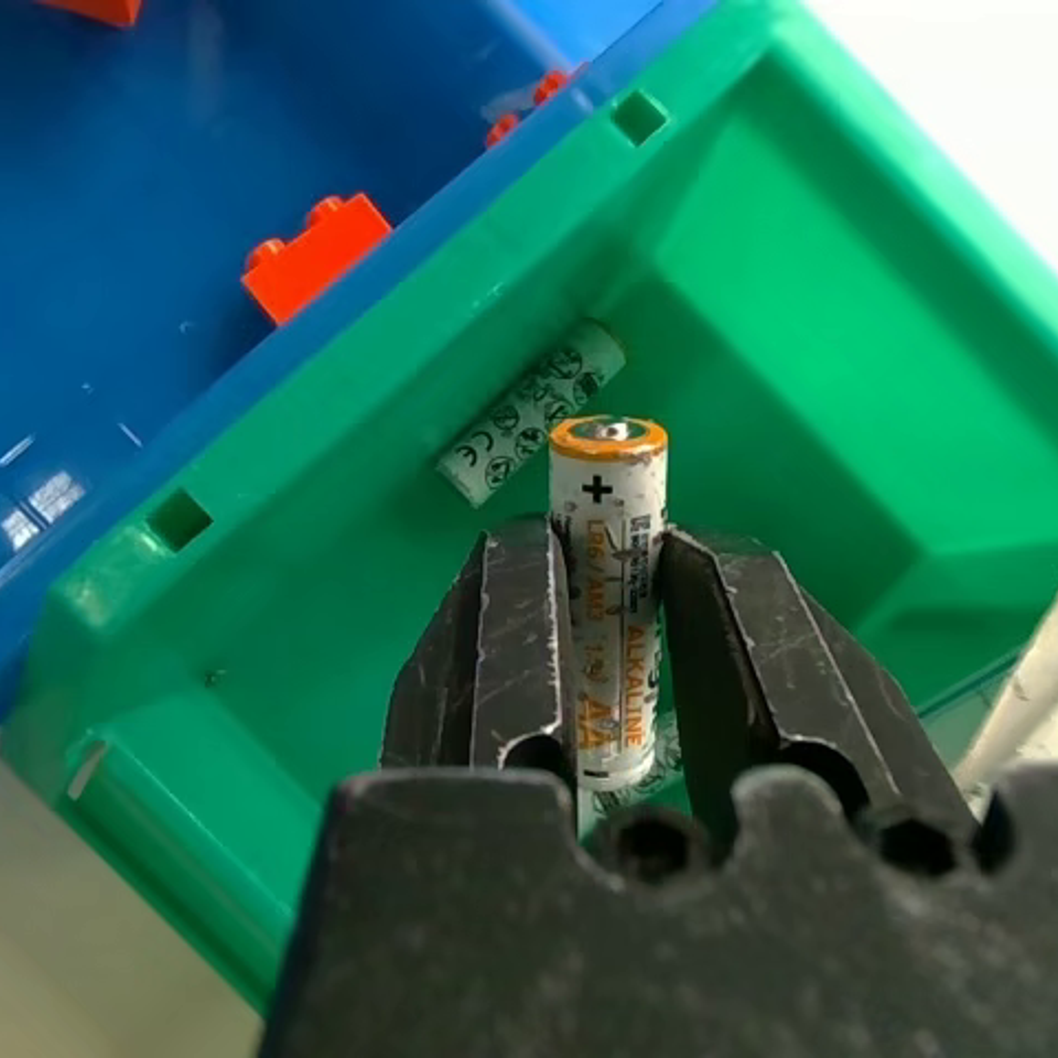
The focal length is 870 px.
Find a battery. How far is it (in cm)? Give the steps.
Location: (605, 578)
Endpoints: (608, 415), (608, 796)
Apparent size = 796 - 415 = 381 px
Physical size ≈ 5.1 cm
Depth = focal length × physical size / apparent size = 870 × 5.1 / 381 = 11.6 cm
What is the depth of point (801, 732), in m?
0.065
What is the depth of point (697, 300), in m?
0.202
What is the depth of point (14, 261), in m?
0.201
